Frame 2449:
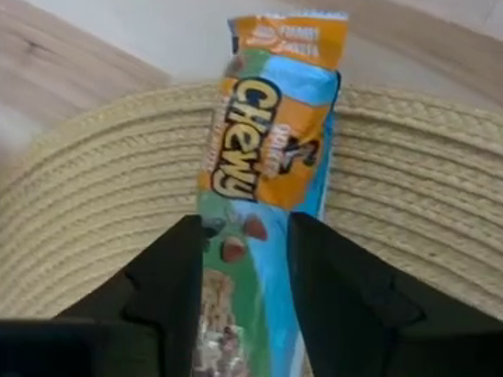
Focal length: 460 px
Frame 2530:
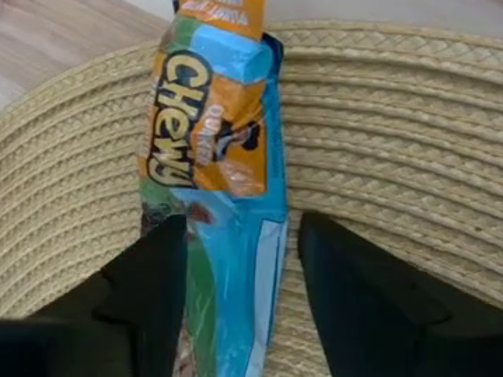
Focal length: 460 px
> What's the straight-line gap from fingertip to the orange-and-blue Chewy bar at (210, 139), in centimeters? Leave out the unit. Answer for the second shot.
2.9
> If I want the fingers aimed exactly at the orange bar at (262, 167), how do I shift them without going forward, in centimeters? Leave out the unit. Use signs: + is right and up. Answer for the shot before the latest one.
(0.2, 1.9)
